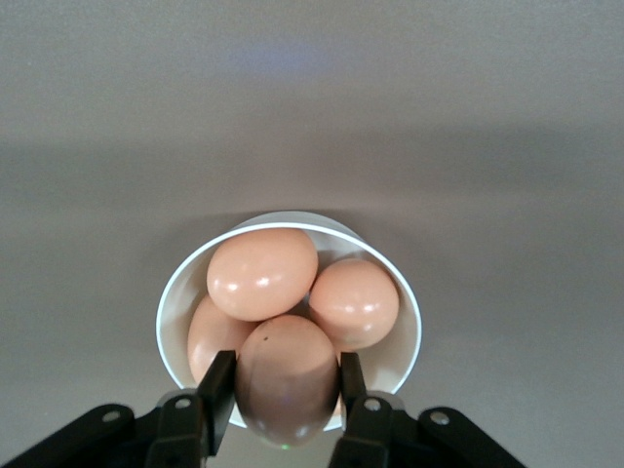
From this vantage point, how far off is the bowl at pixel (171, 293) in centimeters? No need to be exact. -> 16
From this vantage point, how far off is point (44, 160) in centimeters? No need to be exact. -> 18
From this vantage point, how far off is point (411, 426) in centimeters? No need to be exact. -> 11
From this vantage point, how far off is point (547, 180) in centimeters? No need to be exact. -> 18
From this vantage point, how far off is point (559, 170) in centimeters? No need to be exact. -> 18
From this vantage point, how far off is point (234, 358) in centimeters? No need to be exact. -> 15
